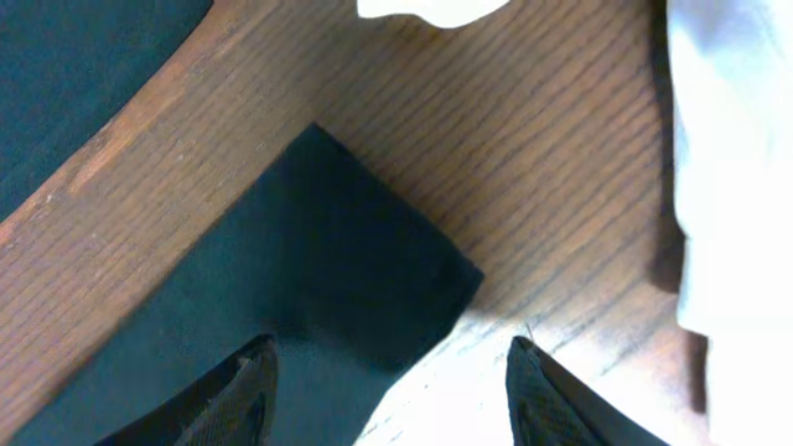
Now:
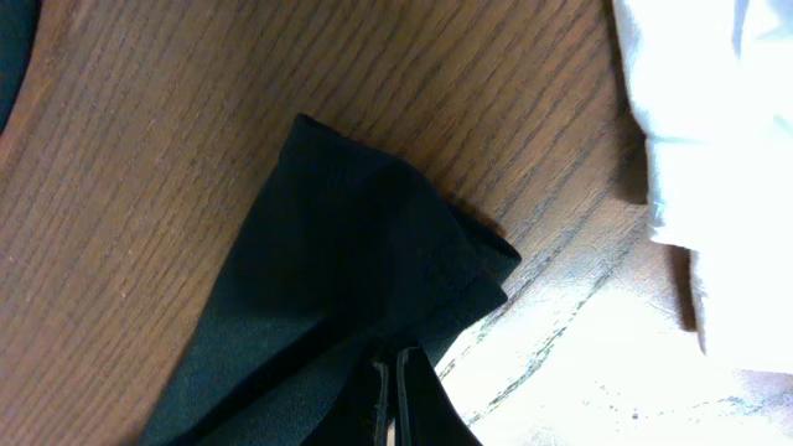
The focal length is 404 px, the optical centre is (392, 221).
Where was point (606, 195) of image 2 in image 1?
[641, 280]
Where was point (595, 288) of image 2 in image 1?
[619, 358]
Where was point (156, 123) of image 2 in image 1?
[267, 144]
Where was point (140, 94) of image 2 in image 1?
[260, 119]
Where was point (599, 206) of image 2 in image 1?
[634, 288]
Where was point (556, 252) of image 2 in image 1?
[591, 321]
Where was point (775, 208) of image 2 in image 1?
[784, 317]
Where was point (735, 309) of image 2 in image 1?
[742, 398]
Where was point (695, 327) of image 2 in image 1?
[704, 411]
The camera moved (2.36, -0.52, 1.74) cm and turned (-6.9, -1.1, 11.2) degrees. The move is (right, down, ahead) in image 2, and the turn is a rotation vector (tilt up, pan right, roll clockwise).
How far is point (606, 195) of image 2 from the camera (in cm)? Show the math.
Match in image 1: (641, 280)
Lens distortion: small
Corrected for the turn = (641, 280) rotated by (6.9, 1.1, -11.2) degrees = (653, 181)
Shift in x = 653 − 606 = 47 px
Pixels from centre = 653 − 392 = 261 px
Depth = (focal length × move right − pixels from centre × move ahead) ÷ shift = (404 × 2.36 − 261 × 1.74) ÷ 47 = (953.44 − 454.14) ÷ 47 = 499.3 ÷ 47 = 10.6 cm
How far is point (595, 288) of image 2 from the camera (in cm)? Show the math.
Match in image 1: (619, 358)
Lens distortion: small
Corrected for the turn = (619, 358) rotated by (6.9, 1.1, -11.2) degrees = (641, 261)
Shift in x = 641 − 595 = 46 px
Pixels from centre = 641 − 392 = 249 px
Depth = (focal length × move right − pixels from centre × move ahead) ÷ shift = (404 × 2.36 − 249 × 1.74) ÷ 46 = (953.44 − 433.26) ÷ 46 = 520.18 ÷ 46 = 11.3 cm
